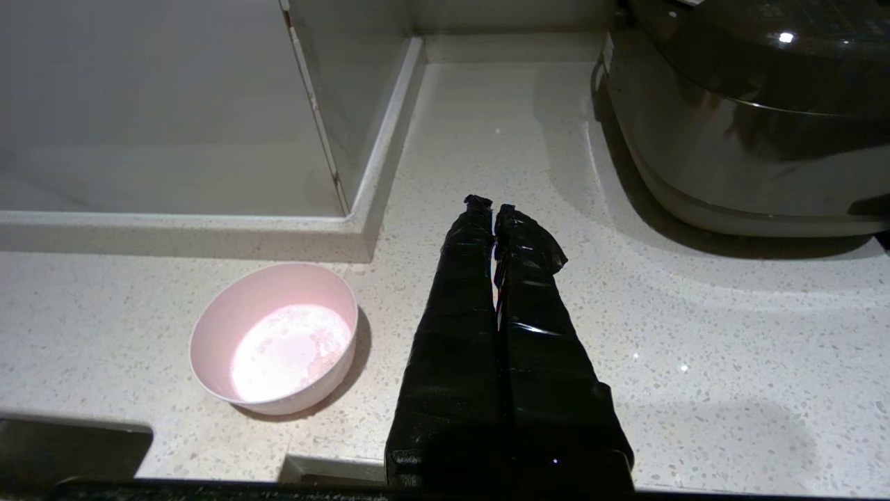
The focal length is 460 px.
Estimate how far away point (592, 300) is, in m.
0.391
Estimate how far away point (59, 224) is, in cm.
40.8
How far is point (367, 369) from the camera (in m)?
0.368
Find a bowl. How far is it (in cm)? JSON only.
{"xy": [273, 335], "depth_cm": 37.7}
